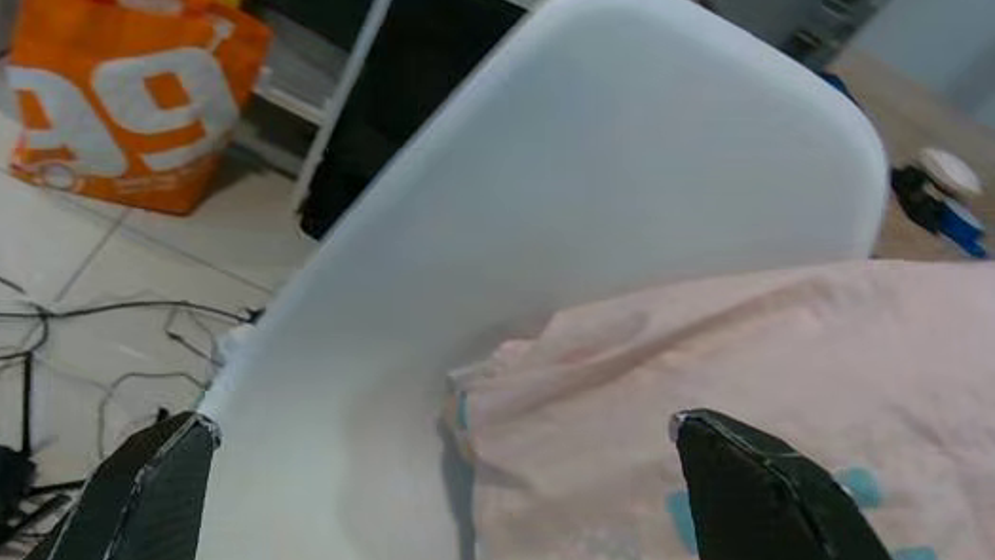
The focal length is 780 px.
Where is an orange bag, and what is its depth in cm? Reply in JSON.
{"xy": [131, 74], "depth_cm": 113.2}
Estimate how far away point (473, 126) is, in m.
0.481
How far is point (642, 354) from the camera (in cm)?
43.5
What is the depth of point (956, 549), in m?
0.408
